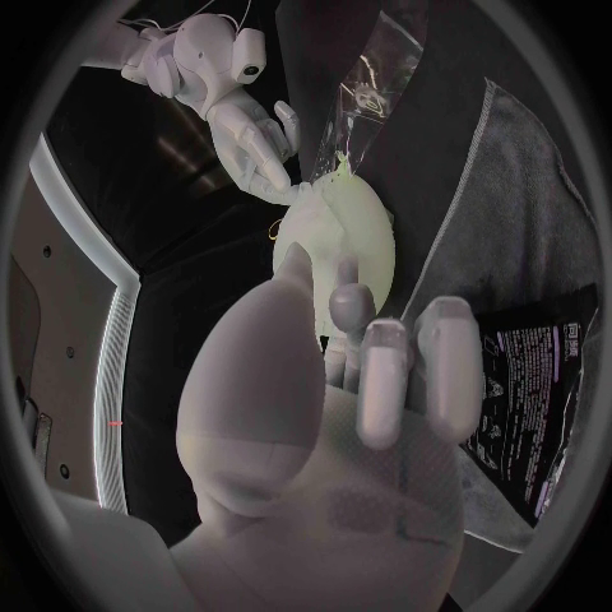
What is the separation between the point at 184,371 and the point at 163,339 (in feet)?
0.876

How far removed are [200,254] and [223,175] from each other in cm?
45.0

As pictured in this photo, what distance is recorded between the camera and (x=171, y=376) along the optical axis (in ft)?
2.498

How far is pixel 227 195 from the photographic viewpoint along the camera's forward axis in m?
1.026

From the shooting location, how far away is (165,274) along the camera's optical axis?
1.014 metres

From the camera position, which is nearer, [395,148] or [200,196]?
[395,148]

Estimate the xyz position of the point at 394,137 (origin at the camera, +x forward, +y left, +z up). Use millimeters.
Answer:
(140, -93, 149)

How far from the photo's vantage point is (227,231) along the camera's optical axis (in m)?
1.039

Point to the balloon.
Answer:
(337,235)

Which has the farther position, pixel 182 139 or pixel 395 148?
pixel 182 139

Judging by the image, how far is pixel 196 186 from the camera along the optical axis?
888 millimetres

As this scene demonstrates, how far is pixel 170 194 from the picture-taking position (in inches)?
32.37

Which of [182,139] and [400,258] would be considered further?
[182,139]

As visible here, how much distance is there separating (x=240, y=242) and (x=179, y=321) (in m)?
0.550

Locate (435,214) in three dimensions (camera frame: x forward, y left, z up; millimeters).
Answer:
(130, -120, 70)

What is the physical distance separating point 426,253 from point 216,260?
1.109 m

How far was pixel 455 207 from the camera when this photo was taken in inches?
4.03

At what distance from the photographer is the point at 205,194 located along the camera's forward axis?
3.124 feet
